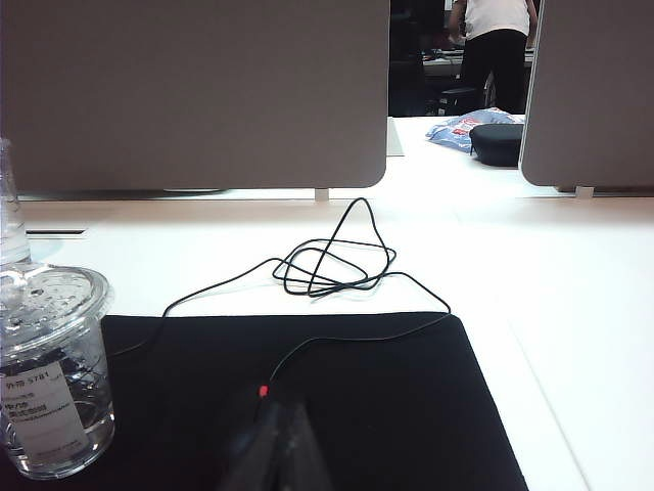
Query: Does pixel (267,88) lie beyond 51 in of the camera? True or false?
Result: False
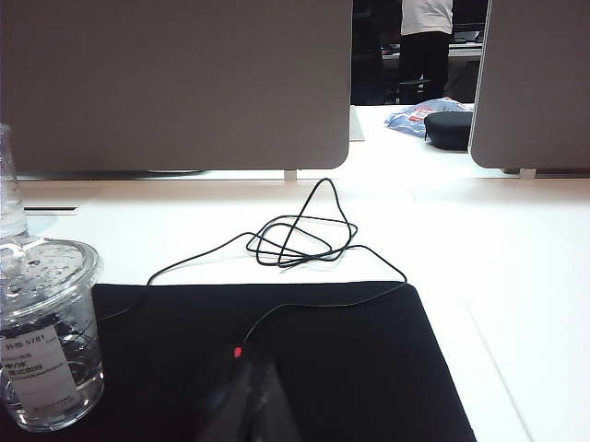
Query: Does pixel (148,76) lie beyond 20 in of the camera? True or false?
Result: True
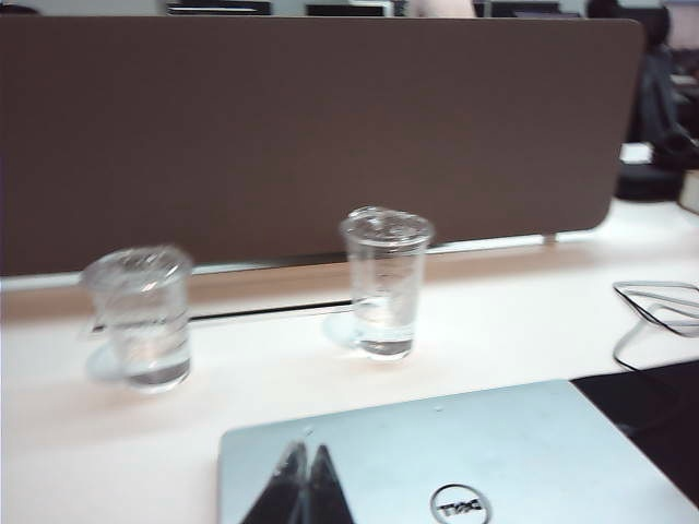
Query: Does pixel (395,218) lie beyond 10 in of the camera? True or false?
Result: True
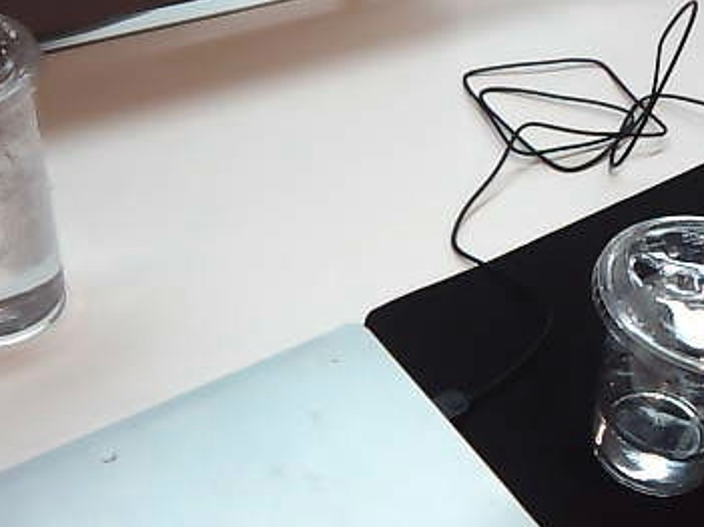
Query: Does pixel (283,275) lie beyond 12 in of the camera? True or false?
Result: True
